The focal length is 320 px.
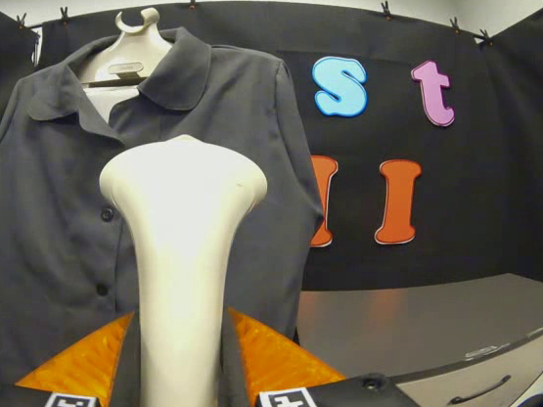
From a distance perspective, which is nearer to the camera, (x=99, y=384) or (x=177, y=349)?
(x=99, y=384)

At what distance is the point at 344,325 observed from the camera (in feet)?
1.52

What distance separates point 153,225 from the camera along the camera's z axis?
134 mm

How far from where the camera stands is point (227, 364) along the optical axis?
0.323 ft

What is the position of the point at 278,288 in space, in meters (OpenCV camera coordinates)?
(0.011, 0.100, 0.324)

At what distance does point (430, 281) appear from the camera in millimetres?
1147

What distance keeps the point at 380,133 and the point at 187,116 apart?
95.4 cm

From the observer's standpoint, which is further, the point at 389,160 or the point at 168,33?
the point at 389,160

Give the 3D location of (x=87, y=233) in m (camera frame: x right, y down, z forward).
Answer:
(-0.197, 0.041, 0.305)

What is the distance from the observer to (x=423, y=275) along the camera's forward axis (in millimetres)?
1144

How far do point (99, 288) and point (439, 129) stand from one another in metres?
1.31

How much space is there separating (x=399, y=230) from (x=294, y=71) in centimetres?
77.0

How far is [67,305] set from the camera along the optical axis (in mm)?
294

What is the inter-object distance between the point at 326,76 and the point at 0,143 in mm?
1093

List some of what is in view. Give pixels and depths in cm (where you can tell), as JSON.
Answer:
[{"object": "garment steamer", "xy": [181, 288], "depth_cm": 12.3}, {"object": "pale hanger", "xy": [132, 48]}, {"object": "grey worktop", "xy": [409, 322], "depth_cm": 46.2}, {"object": "drawer", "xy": [486, 390]}, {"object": "shirt", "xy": [56, 219], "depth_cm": 30.7}]

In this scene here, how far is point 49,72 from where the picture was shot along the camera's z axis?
34.9cm

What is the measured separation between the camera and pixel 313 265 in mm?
1107

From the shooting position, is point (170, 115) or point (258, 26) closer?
point (170, 115)
